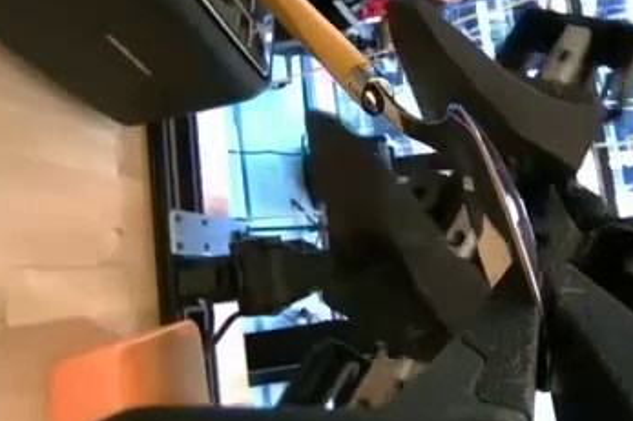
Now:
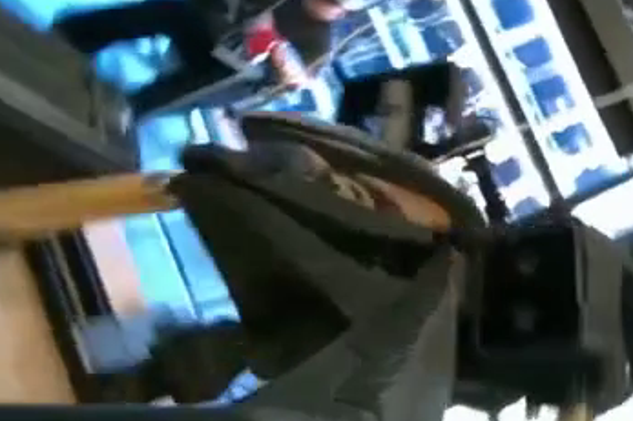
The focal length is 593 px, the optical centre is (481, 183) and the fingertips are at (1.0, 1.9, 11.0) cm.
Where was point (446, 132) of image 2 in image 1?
[605, 99]
